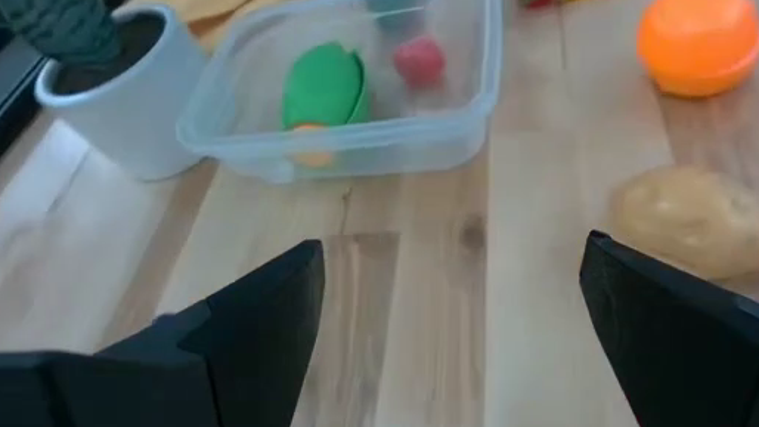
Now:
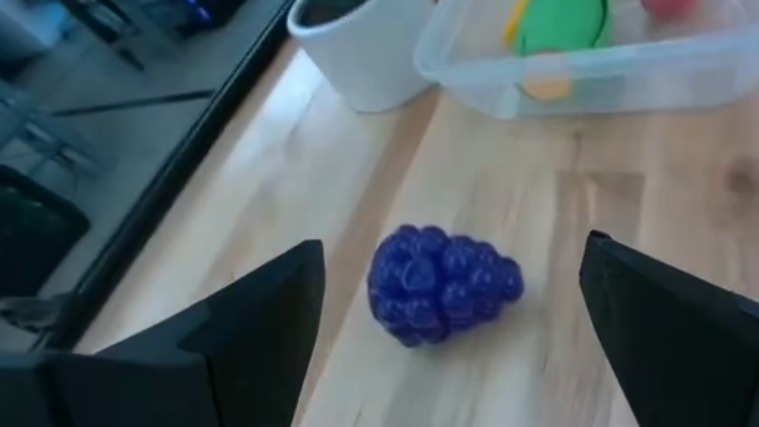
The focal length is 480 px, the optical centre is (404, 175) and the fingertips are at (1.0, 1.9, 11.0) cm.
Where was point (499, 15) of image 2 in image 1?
[277, 78]
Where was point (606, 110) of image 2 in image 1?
[367, 173]
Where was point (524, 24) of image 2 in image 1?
[289, 95]
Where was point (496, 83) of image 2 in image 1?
[264, 155]
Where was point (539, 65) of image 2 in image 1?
[300, 139]
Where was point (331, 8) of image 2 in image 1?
[92, 71]
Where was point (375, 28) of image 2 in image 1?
[142, 95]
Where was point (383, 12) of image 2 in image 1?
[149, 78]
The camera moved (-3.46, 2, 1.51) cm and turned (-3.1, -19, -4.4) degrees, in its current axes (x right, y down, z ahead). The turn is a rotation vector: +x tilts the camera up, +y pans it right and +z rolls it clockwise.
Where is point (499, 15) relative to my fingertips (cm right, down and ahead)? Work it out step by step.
In image 1: (277, 78)
Lens distortion: small
Without the rotation = (277, 78) rotated by (3.1, 19, 4.4) degrees = (447, 50)
Disparity in x = 447 - 499 = -52 px
Pixels from centre = 447 - 404 = 43 px
Depth = (focal length × move right - pixels from centre × move ahead) / disparity = (480 × (-3.46) - 43 × 1.51) / (-52) = (-1660.8 - 64.93) / (-52) = -1725.73 / (-52) = 33.2 cm
Right of the camera = (x - centre x) × depth / focal length = (499 - 404) × 33.2 / 480 = 6.6 cm
Down from the camera = (y - centre y) × depth / focal length = (15 - 175) × 33.2 / 480 = -11.1 cm
From the fingertips = (right, down, depth) - fingertips = (6.6, -11.1, 33.2) - (1.0, 1.9, 11.0) = (5.6, -13.0, 22.2) cm
Would the fingertips close on that exact spot? no
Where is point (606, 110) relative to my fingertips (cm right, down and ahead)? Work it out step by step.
In image 1: (367, 173)
Lens distortion: small
Without the rotation = (367, 173) rotated by (3.1, 19, 4.4) degrees = (530, 150)
Disparity in x = 530 - 606 = -76 px
Pixels from centre = 530 - 404 = 126 px
Depth = (focal length × move right - pixels from centre × move ahead) / disparity = (480 × (-3.46) - 126 × 1.51) / (-76) = (-1660.8 - 190.26) / (-76) = -1851.06 / (-76) = 24.4 cm
Right of the camera = (x - centre x) × depth / focal length = (606 - 404) × 24.4 / 480 = 10.3 cm
Down from the camera = (y - centre y) × depth / focal length = (110 - 175) × 24.4 / 480 = -3.3 cm
From the fingertips = (right, down, depth) - fingertips = (10.3, -3.3, 24.4) - (1.0, 1.9, 11.0) = (9.3, -5.2, 13.4) cm
Would the fingertips close on that exact spot? no
